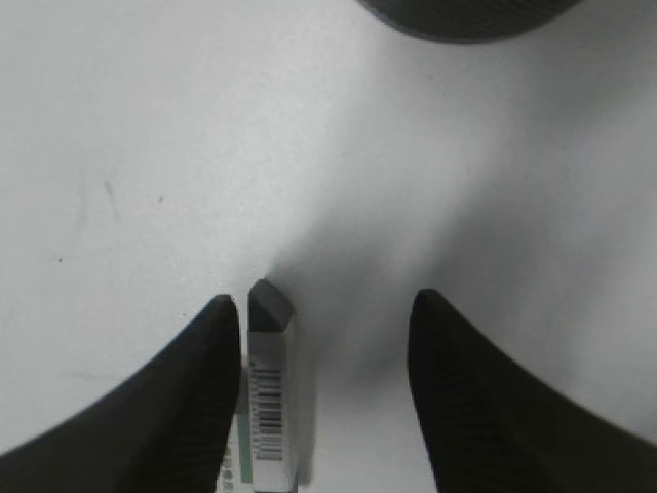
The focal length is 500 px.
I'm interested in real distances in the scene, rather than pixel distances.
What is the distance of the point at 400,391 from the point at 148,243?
80 millimetres

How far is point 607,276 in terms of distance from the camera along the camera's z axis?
12.9 cm

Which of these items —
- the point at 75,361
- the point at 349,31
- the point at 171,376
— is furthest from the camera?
the point at 75,361

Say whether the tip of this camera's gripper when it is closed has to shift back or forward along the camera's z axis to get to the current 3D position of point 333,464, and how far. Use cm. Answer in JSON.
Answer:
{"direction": "forward", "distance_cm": 2.6}

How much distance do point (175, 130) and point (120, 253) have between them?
37 millimetres

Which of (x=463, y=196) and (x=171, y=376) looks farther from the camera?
(x=463, y=196)

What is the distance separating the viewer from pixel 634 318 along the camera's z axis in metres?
0.130

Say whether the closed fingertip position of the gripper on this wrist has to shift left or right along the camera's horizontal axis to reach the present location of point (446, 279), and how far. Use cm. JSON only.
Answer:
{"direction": "right", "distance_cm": 3.1}

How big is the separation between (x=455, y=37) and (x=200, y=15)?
6.1cm

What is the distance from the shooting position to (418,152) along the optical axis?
0.126m

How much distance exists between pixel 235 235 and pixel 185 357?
0.050 metres

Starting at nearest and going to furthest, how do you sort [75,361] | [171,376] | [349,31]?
[171,376] < [349,31] < [75,361]

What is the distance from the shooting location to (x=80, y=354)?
14.6 centimetres

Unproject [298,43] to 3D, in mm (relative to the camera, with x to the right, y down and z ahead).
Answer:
(-8, -45, 122)

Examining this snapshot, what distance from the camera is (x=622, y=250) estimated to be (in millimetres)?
127

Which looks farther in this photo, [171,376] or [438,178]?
[438,178]

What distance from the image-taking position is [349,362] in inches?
5.51

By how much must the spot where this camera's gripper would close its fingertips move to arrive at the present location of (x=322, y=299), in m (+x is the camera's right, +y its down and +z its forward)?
(-0.001, -0.006, 0.015)

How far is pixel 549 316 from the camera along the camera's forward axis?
132mm

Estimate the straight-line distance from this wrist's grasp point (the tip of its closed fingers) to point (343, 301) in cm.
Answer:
1.7

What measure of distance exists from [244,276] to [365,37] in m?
0.069

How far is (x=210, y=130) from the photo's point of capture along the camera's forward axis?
5.06 inches

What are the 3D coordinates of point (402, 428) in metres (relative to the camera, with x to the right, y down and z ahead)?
(0.020, 0.057, 0.143)

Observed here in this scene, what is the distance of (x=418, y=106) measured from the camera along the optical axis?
0.404ft

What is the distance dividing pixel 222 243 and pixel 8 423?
0.090 metres

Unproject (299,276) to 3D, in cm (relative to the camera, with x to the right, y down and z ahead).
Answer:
(-0.8, 1.3, 13.5)

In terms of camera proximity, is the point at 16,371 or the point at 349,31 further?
the point at 16,371
